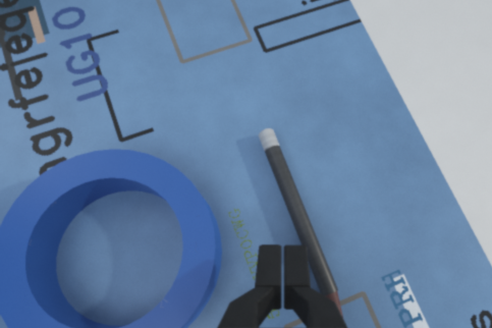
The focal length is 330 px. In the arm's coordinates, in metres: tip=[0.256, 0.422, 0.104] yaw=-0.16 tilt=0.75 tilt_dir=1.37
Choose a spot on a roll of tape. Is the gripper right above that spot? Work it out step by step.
Roll of tape: pixel (42, 236)
Spot straight below the gripper: (280, 262)
Error right in the image ≈ -0.125 m
Error up in the image ≈ 0.012 m
Image right, in the arm's axes = (cos(yaw), sin(yaw)) = (cos(-0.16), sin(-0.16)) = (0.987, -0.159)
Image up, in the arm's axes = (-sin(yaw), cos(yaw)) = (0.159, 0.987)
Move = error right * image right + error up * image up = -0.125 * (0.987, -0.159) + 0.012 * (0.159, 0.987) = (-0.121, 0.032) m
New position = tip + move = (0.256, 0.422) + (-0.121, 0.032) = (0.135, 0.454) m
Distance to move = sqrt((-0.121)^2 + 0.032^2) = 0.125 m
Lined up (within 0.02 m)? 0.125 >= 0.02, so no
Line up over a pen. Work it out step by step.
Pen: pixel (299, 216)
Spot straight below the gripper: (280, 262)
Error right in the image ≈ 0.010 m
Error up in the image ≈ 0.025 m
Image right, in the arm's axes = (cos(yaw), sin(yaw)) = (cos(-0.16), sin(-0.16)) = (0.987, -0.159)
Image up, in the arm's axes = (-sin(yaw), cos(yaw)) = (0.159, 0.987)
Move = error right * image right + error up * image up = 0.010 * (0.987, -0.159) + 0.025 * (0.159, 0.987) = (0.014, 0.023) m
New position = tip + move = (0.256, 0.422) + (0.014, 0.023) = (0.270, 0.445) m
Distance to move = sqrt(0.014^2 + 0.023^2) = 0.027 m
Already lined up (within 0.02 m)? 0.027 >= 0.02, so no
